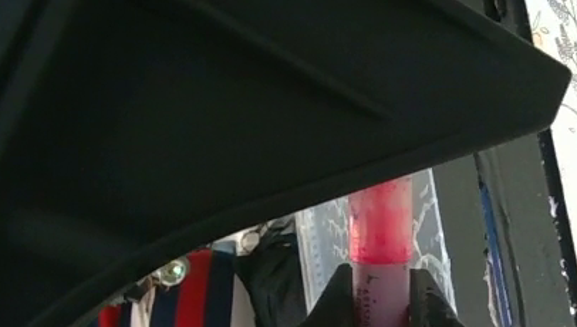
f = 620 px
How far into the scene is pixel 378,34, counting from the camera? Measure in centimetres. Somewhere near 10.5cm.
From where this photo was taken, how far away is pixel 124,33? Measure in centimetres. That's 10.0cm.
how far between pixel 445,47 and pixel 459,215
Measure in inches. About 11.1in, straight-line.
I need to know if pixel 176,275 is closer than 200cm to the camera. Yes
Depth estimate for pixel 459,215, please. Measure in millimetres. 373mm from the camera.
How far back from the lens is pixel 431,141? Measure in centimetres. Approximately 10.6cm.
